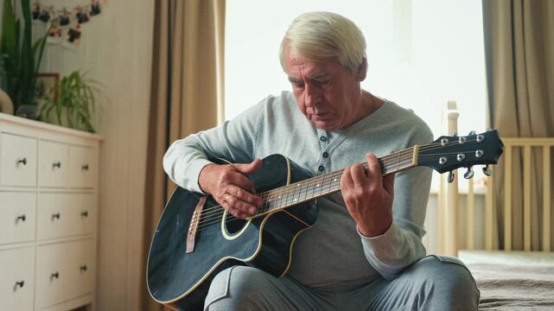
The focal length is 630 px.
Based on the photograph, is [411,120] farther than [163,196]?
No

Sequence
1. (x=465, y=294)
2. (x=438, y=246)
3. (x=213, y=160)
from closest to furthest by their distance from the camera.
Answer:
1. (x=465, y=294)
2. (x=213, y=160)
3. (x=438, y=246)

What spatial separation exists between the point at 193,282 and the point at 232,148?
1.32 feet

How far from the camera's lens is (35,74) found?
295 centimetres

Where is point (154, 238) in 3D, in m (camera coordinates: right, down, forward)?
(-0.32, 0.22, 1.63)

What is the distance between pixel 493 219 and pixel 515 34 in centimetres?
80

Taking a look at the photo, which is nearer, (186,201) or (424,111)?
(186,201)

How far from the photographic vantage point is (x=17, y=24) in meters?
2.88

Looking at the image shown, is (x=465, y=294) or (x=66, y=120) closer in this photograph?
(x=465, y=294)

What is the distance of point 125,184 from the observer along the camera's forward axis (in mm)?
3045

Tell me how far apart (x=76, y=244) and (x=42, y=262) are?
0.29m

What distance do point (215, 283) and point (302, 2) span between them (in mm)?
2098

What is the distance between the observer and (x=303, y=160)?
4.80 feet

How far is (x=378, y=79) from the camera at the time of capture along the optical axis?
9.68 feet

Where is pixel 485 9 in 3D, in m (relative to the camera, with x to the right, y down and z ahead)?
(0.93, -0.65, 2.81)

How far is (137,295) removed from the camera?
116 inches

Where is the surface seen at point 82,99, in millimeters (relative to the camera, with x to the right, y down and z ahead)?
(-926, -265, 2990)

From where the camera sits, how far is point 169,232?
162cm

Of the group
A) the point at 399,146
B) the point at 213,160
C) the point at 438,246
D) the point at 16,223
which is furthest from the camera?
the point at 438,246

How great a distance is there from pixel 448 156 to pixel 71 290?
2108mm

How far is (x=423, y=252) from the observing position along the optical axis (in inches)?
50.3

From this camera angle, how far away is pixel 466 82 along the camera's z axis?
2.89 meters

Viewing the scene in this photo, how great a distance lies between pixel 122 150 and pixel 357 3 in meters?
1.33
